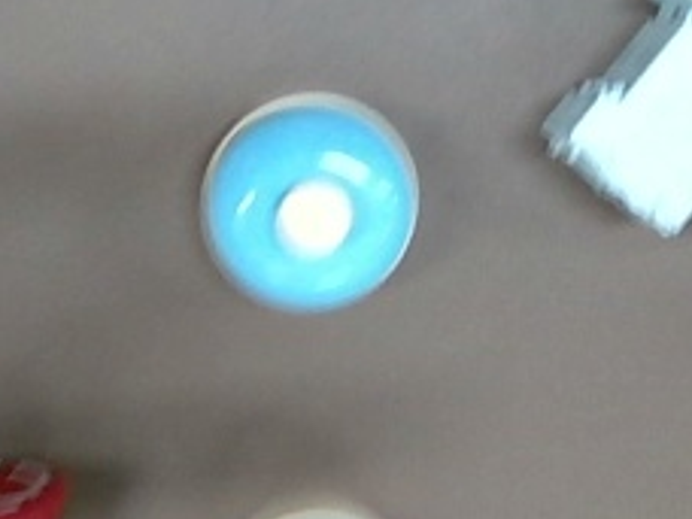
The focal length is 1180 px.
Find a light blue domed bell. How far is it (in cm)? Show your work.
Location: (311, 180)
Endpoints: (201, 203), (417, 203)
Size in pixels = 417 − 201 = 216 px
Actual size ≈ 6.2 cm
Depth = focal length × actual size ÷ size in pixels = 1180 × 6.2 ÷ 216 = 33.9 cm
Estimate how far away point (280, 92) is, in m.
0.353
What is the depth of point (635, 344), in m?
0.379
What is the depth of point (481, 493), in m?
0.384
